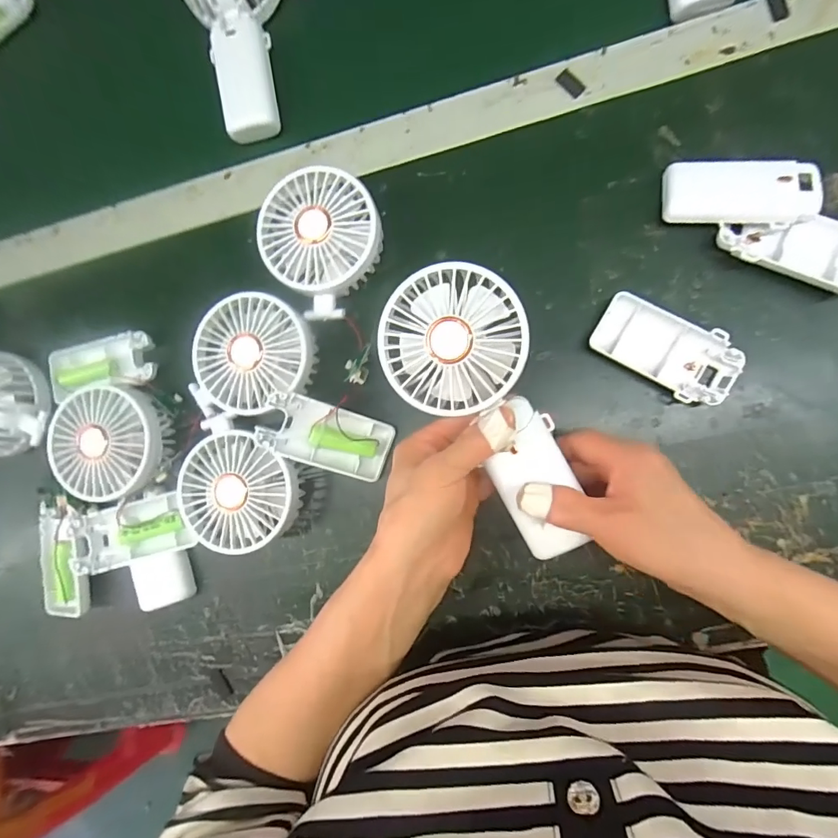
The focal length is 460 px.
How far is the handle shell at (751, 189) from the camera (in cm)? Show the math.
Endpoints: (661, 192), (822, 192)
Real size ≈ 10.9 cm
Size in pixels = 822 - 661 = 161 px
Depth = focal length × real size / size in pixels = 460 × 10.9 / 161 = 31.1 cm
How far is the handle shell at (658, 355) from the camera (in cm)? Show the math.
Endpoints: (606, 307), (734, 384)
Real size ≈ 10.3 cm
Size in pixels = √((734 - 606)² + (384 - 307)²) = 149 px
Depth = focal length × real size / size in pixels = 460 × 10.3 / 149 = 31.8 cm
